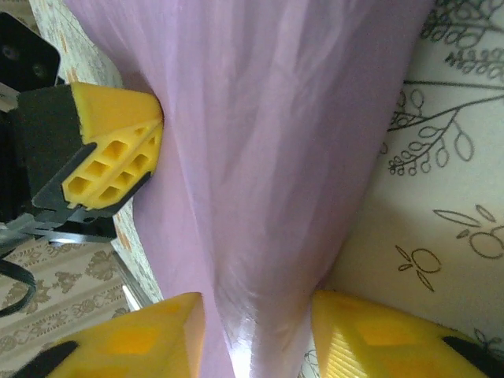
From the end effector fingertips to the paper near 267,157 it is 2.0 inches.
